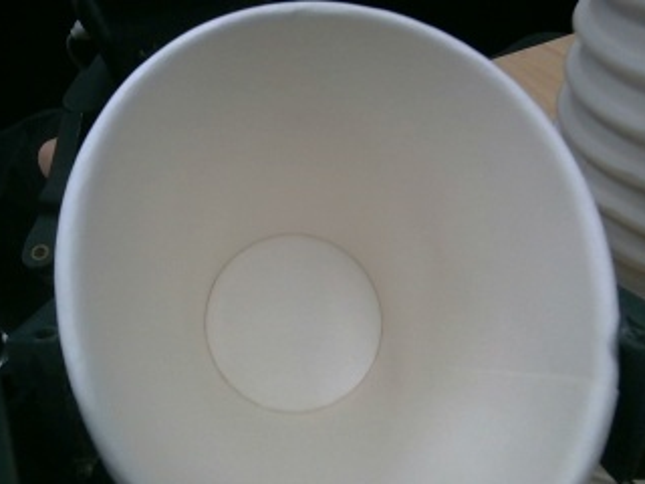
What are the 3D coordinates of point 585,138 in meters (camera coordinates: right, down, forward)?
(0.067, -0.026, 0.116)

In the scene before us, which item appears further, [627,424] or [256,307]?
[256,307]

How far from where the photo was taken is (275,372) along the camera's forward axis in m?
0.107

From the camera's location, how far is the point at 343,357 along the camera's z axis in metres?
0.111

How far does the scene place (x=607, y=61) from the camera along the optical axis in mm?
103

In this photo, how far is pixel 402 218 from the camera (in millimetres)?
100

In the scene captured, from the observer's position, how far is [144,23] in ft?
0.414

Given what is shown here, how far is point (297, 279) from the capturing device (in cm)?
11.5

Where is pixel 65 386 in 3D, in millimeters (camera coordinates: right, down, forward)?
(-36, 20, 58)

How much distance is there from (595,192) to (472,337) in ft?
0.195

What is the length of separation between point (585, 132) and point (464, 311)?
6.2 cm

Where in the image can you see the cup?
(293, 323)

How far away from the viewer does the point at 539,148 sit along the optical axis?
2.83 inches

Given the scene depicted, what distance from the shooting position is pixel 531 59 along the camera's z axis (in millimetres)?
510

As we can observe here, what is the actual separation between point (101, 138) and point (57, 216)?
0.080 meters

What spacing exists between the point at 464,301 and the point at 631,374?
31 millimetres

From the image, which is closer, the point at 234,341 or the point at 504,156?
the point at 504,156
